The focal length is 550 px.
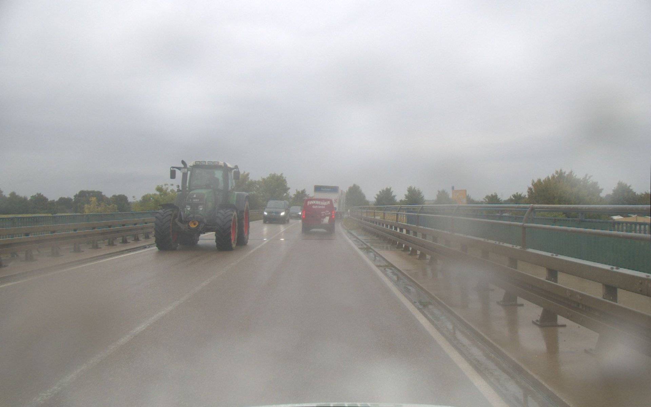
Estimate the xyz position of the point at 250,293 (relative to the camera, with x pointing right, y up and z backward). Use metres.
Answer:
(-1.34, -1.48, -9.18)

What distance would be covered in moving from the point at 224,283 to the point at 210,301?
6.16ft

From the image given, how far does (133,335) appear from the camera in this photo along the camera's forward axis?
240 inches

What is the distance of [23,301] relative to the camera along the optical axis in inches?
326

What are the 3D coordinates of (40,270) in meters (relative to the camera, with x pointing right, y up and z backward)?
(-6.35, -1.47, -11.98)

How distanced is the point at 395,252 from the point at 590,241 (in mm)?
6390

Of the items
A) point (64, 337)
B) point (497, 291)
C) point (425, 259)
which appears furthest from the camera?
point (425, 259)

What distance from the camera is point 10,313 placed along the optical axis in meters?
7.34

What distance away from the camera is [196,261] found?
14.1 metres

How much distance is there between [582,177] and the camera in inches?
2860

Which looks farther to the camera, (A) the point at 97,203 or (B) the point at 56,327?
(A) the point at 97,203

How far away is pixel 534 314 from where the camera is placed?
7081 millimetres

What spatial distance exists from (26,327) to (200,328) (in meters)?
2.07

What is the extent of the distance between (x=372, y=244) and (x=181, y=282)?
1028 centimetres

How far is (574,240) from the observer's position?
1142 cm

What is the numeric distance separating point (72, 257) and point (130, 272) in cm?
337

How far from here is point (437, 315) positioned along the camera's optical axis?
7.46 metres

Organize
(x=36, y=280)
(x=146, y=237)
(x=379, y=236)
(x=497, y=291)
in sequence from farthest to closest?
(x=379, y=236)
(x=146, y=237)
(x=36, y=280)
(x=497, y=291)

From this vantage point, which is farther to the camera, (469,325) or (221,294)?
(221,294)

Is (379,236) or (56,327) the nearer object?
(56,327)

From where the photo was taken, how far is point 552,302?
5.99 meters

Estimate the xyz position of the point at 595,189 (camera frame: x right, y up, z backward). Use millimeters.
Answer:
(33143, 1262, -68602)

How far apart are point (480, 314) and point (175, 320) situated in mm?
3951
